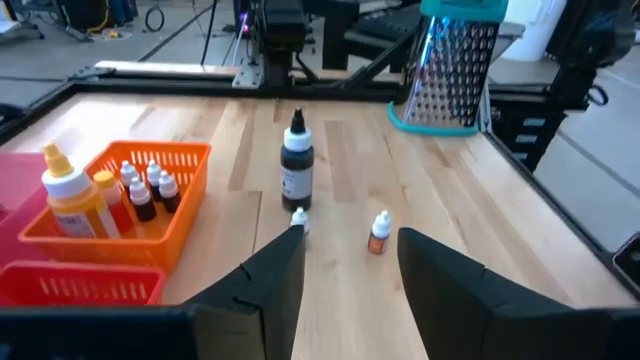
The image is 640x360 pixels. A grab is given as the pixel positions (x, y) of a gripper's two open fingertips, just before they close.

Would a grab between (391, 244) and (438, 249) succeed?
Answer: No

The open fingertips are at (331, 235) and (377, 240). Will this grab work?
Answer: No

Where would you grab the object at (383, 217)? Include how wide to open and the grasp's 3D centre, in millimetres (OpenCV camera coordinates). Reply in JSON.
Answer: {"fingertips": [[366, 230], [390, 245]], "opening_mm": 28, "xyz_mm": [55, 55, 325]}

